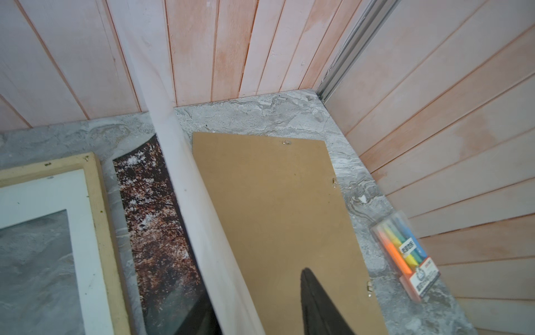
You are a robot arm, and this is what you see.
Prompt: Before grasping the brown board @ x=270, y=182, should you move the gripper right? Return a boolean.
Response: True

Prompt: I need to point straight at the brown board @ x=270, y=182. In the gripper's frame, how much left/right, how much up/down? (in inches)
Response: Right 0.8 in, down 3.5 in.

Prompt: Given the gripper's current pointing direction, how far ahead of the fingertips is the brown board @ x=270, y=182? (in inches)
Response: 10.0 in.

